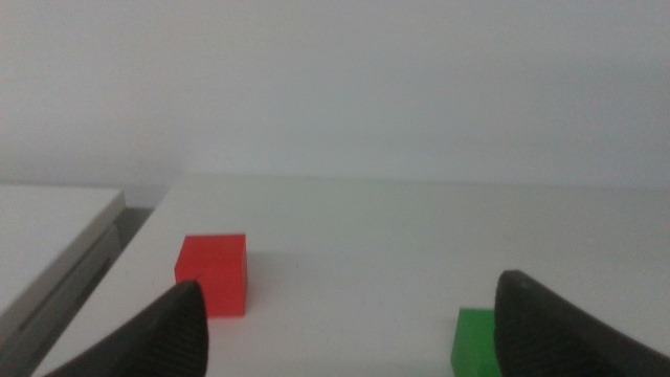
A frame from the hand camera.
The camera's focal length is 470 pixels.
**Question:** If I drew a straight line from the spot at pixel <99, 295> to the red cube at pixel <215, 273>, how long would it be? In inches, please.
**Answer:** 5.0

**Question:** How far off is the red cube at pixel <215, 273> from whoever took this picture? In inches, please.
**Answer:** 14.6

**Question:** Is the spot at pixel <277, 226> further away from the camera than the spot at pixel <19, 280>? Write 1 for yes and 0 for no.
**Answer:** 1

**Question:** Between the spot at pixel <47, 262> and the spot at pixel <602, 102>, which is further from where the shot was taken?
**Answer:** spot at pixel <602, 102>

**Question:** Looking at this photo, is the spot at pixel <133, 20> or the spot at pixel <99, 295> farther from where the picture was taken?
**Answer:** spot at pixel <133, 20>

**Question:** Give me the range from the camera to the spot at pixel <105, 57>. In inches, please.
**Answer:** 23.4

